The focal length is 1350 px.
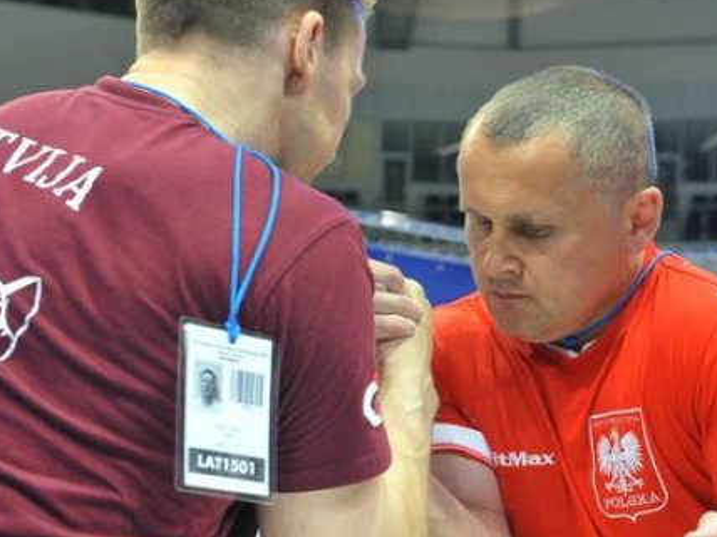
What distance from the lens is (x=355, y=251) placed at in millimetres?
1069

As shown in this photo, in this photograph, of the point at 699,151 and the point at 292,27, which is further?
the point at 699,151

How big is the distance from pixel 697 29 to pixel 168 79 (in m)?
16.0

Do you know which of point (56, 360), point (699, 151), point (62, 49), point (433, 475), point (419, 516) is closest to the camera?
point (56, 360)

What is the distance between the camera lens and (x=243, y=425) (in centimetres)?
99

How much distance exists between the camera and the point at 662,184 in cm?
1612

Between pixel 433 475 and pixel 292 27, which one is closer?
pixel 292 27

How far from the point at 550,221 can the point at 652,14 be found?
15.4m

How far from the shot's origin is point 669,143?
16.7 m

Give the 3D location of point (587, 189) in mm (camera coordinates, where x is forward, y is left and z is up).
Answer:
(1711, -290, 100)

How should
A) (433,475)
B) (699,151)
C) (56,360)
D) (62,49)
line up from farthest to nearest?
(699,151), (62,49), (433,475), (56,360)

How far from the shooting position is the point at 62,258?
1.00 metres

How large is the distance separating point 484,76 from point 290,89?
1510 centimetres

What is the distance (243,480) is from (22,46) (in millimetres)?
13113

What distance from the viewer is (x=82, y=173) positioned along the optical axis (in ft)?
3.41

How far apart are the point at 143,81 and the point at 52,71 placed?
1285cm

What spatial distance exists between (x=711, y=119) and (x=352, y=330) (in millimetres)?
15974

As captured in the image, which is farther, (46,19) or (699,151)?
(699,151)

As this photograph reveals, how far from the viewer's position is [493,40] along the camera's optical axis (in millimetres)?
16569

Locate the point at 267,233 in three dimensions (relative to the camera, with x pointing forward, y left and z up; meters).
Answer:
(1.02, 0.07, 0.03)

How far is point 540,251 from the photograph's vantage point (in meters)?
1.72

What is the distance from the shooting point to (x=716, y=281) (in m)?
1.77

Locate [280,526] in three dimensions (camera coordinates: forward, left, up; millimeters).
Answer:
(1054, 61, -202)
